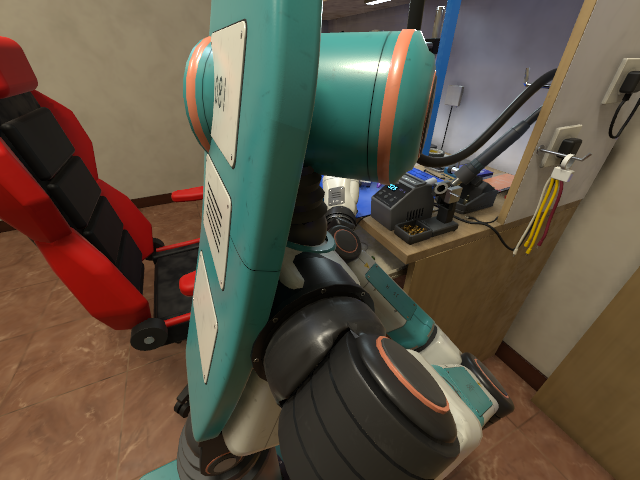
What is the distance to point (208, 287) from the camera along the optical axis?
0.311 metres

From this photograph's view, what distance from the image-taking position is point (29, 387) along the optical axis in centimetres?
110.8

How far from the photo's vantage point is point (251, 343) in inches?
9.22

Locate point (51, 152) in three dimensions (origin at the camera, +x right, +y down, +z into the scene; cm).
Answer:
(-59.1, -19.3, 61.6)

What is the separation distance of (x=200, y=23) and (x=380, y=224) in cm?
221.7

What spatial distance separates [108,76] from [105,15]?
346 mm

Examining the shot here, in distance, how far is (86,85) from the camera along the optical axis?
1.889 metres

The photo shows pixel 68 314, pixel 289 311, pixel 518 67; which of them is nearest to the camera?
pixel 289 311

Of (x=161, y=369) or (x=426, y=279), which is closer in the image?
(x=426, y=279)

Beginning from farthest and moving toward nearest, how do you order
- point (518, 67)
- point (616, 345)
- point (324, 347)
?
1. point (518, 67)
2. point (616, 345)
3. point (324, 347)

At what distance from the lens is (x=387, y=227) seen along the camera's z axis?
0.657 metres

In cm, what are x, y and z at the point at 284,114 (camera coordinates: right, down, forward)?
(-1.8, -6.5, 14.4)

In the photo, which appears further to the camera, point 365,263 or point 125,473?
point 125,473

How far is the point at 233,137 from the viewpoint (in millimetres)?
194

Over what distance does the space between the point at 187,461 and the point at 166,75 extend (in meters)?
2.410

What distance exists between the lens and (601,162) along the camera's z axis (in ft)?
2.448

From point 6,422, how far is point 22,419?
5.0cm

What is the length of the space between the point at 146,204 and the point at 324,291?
8.739 ft

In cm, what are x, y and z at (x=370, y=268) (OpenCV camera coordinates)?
(8.8, 4.9, 48.5)

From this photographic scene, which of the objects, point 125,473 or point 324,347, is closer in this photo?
point 324,347

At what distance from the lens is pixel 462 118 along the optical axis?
1088 mm

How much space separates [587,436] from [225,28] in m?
1.421

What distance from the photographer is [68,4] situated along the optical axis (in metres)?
1.681
